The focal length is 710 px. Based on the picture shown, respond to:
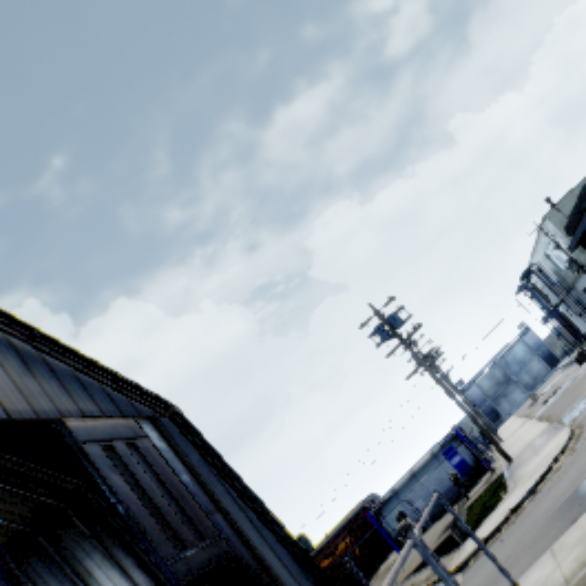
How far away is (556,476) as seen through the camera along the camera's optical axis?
19.9 m

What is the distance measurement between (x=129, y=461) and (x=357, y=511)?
95.7 feet

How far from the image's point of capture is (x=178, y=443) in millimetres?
30158

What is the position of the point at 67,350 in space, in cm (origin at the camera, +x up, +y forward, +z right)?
(-182, 2776, -763)

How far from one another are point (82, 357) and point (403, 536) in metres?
17.0

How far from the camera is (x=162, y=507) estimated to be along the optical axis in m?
24.6

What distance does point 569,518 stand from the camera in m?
14.3

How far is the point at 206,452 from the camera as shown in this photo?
3162 cm

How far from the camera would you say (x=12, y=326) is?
2606cm

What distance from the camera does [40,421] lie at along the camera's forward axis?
75.4 feet

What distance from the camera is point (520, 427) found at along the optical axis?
1811 inches

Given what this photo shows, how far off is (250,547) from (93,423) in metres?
7.44

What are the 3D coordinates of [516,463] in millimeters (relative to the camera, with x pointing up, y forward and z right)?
(-7135, 29742, 9674)

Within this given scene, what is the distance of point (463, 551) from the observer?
21524 mm

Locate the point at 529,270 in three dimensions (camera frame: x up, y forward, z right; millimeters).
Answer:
(2266, 67156, 23720)
